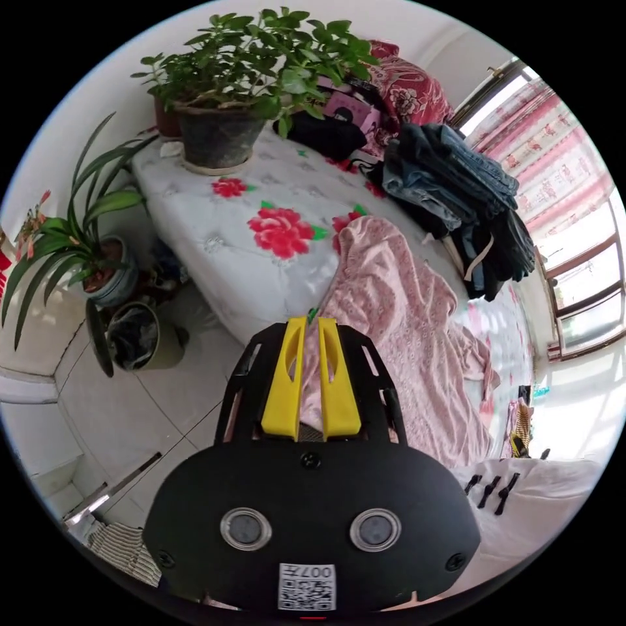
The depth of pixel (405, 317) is 38.7 cm.
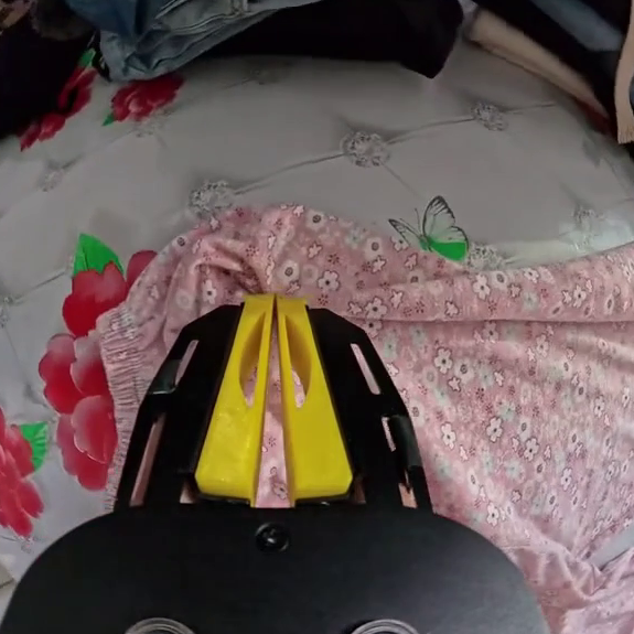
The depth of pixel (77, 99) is 24.8 cm.
